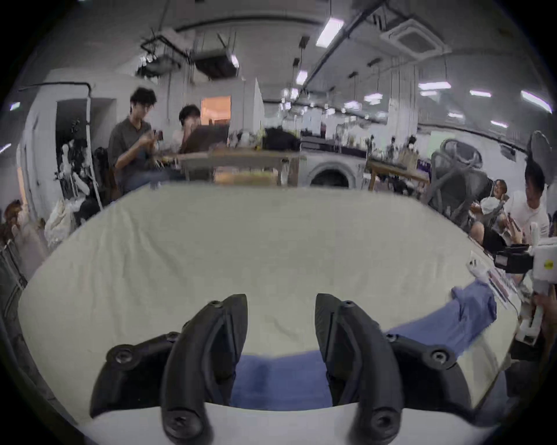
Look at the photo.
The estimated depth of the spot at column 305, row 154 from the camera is 117.2 cm.
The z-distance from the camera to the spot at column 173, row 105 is 379.9 cm.
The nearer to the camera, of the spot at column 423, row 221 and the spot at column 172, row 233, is the spot at column 172, row 233.
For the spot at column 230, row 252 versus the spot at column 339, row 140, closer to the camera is the spot at column 230, row 252.
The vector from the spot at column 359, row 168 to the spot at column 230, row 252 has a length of 128.7 cm.
